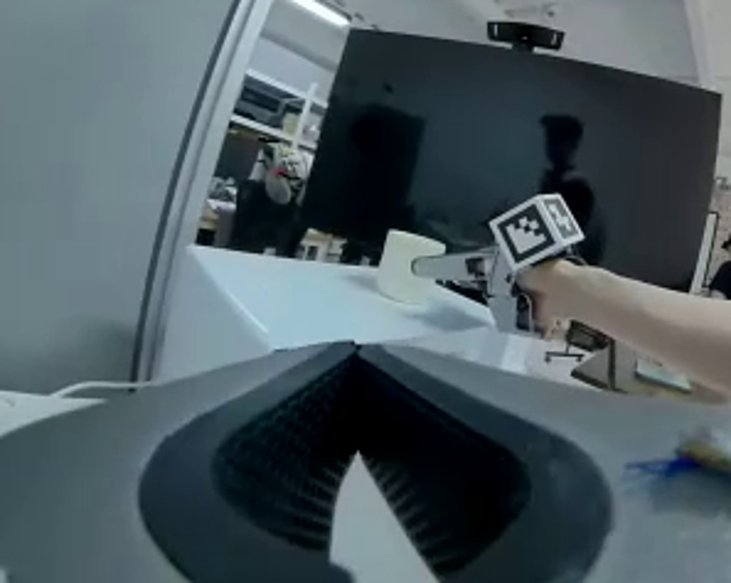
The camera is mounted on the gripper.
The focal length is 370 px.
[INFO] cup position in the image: [402, 259]
